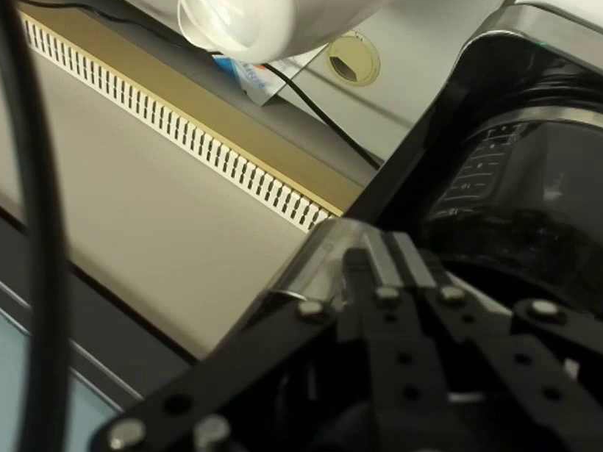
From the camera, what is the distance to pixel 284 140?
676 mm

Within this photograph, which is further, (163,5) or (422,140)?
(163,5)

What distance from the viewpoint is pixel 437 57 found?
1.856 feet

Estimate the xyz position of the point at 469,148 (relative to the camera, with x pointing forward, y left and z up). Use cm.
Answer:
(32.7, -10.1, 4.7)

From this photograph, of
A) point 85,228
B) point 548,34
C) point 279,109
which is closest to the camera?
point 548,34

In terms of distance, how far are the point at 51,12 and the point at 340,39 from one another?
1.280 feet

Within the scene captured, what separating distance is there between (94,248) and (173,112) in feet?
0.594

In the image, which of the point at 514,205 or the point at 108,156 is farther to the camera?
the point at 108,156

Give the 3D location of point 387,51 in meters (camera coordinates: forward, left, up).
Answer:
(0.593, -0.095, 0.192)

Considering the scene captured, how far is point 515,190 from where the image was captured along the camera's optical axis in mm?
281

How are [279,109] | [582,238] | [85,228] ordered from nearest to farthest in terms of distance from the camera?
[582,238]
[85,228]
[279,109]

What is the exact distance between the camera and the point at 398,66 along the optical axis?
0.598 meters

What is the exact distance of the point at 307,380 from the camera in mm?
121

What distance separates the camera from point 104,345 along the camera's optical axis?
52.6 centimetres

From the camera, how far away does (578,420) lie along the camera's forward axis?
0.273 ft

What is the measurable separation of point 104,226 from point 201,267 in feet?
0.403

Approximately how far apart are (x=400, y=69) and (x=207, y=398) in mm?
560

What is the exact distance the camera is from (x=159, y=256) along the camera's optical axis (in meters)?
0.598

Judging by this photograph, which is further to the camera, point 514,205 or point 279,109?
point 279,109

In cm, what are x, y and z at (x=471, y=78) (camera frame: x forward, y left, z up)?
(34.6, -10.9, 9.5)

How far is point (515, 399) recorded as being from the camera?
0.091 meters

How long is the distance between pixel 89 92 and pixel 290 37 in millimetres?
451
